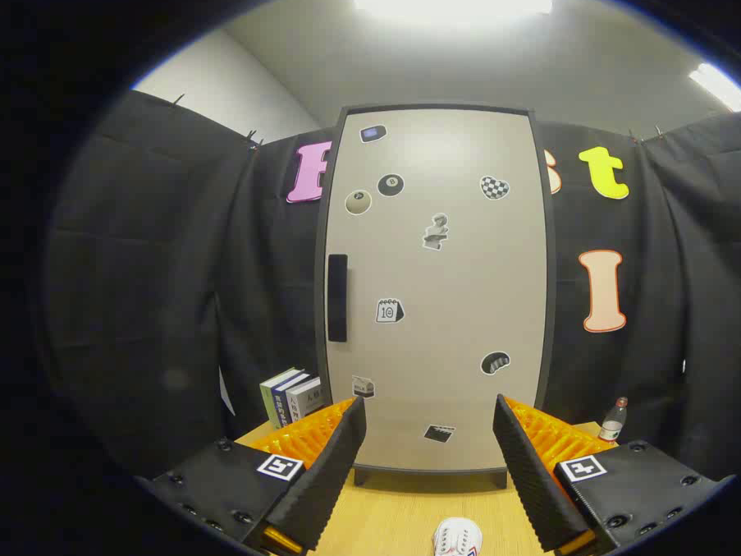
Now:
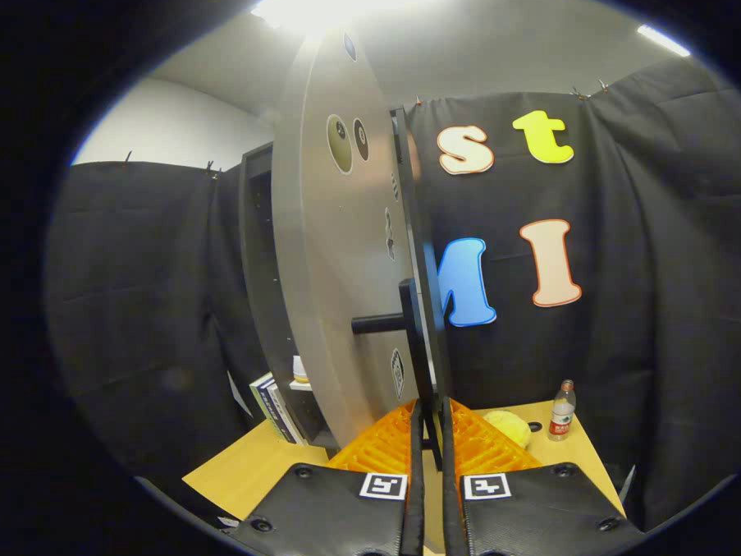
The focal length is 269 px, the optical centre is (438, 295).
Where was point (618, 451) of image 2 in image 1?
hidden
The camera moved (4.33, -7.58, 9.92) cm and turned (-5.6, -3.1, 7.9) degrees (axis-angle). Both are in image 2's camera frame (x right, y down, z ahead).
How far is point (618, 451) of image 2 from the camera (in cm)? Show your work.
Match in image 1: hidden, so can't triangulate
Depth ~ 64.3 cm
